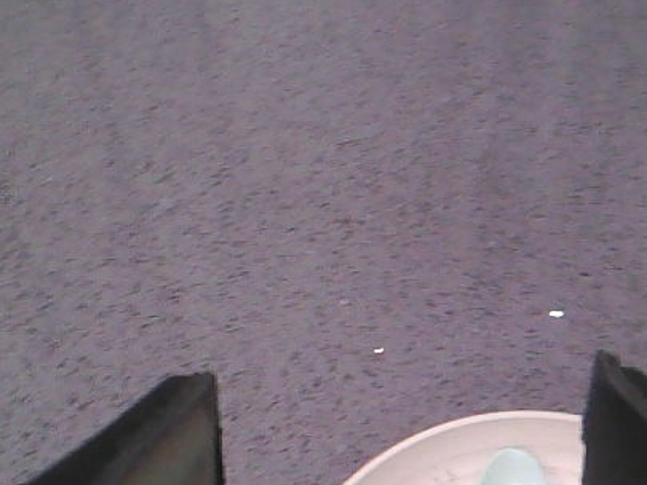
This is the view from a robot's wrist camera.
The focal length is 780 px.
The 3D distance between the table at (285, 177) and the surface at (604, 468) comes to 347 mm.
From the camera's viewpoint, the farther of the surface at (582, 378) and the table at (285, 177) is the table at (285, 177).
In this image, the depth of the surface at (253, 343) is roughly 365 mm.
The surface at (396, 48) sits 520 mm from the camera.
The surface at (449, 208) has a depth from the camera of 414 mm.
Ranking the surface at (604, 468) and the surface at (523, 291) by depth, the farther comes out as the surface at (523, 291).
The depth at the surface at (270, 307) is 379 mm.
